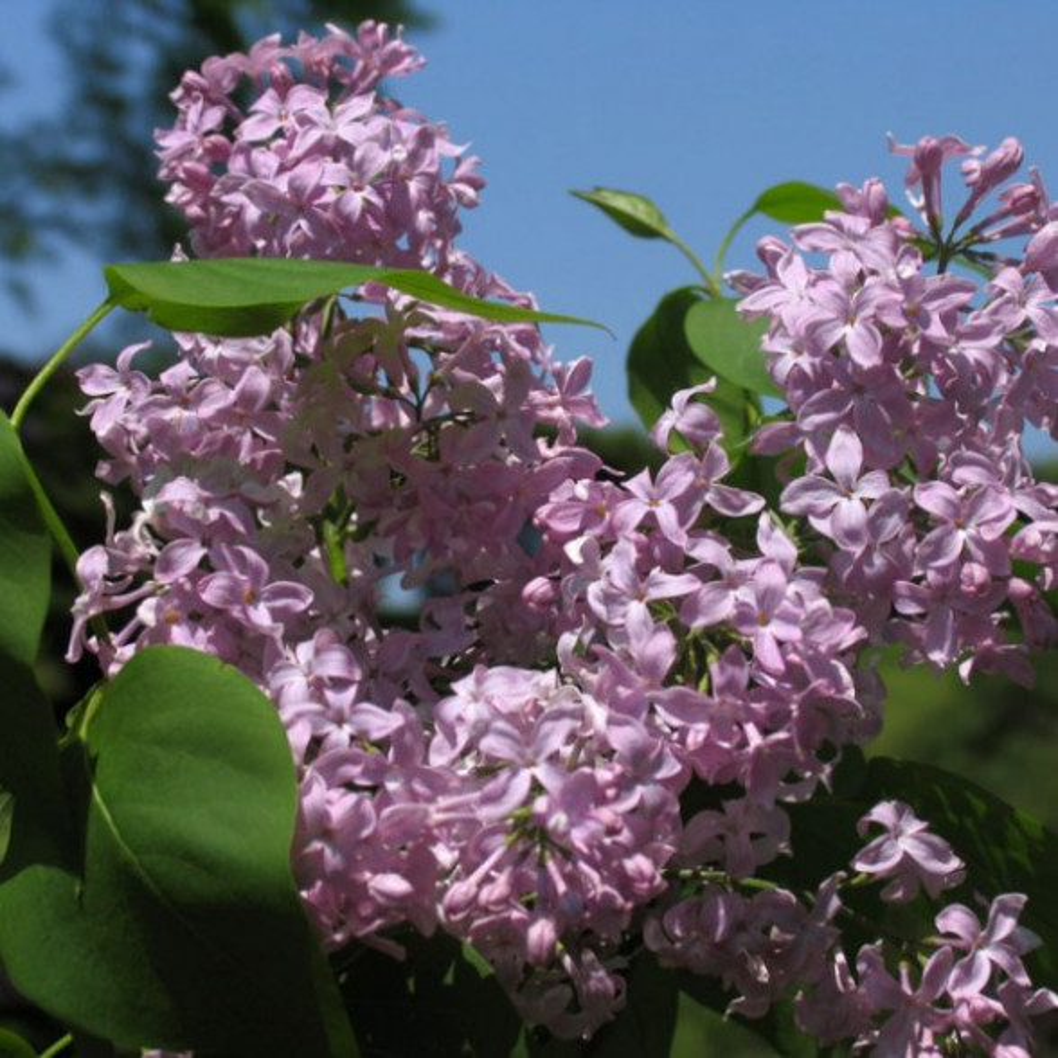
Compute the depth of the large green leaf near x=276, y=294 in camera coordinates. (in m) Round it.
0.38 m
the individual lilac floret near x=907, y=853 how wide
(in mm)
16 mm
